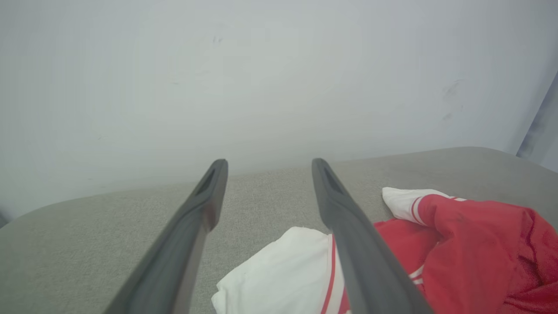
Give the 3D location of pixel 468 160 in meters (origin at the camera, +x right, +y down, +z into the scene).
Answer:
(0.433, 0.022, 0.464)

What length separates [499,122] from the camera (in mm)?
795

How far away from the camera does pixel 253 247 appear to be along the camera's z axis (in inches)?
10.22

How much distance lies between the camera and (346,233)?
0.067m

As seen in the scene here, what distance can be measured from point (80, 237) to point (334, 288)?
1.119 feet

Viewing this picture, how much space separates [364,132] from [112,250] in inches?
25.86

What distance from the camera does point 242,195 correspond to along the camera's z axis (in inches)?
14.30

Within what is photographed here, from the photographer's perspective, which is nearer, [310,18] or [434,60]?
[310,18]

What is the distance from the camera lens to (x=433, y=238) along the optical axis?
23.2cm

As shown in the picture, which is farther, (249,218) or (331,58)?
(331,58)

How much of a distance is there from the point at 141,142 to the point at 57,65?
9.04 inches

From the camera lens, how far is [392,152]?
2.388 feet

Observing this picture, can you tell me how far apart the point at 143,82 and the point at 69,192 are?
37.2 centimetres

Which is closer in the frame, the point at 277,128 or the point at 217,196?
the point at 217,196

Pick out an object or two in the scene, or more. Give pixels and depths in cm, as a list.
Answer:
- garment (471, 244): 18.0 cm

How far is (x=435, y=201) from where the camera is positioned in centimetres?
22.9

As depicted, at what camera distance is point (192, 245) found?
6.7 cm

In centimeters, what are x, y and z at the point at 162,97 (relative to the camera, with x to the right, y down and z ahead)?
(-27.2, -12.7, 49.8)
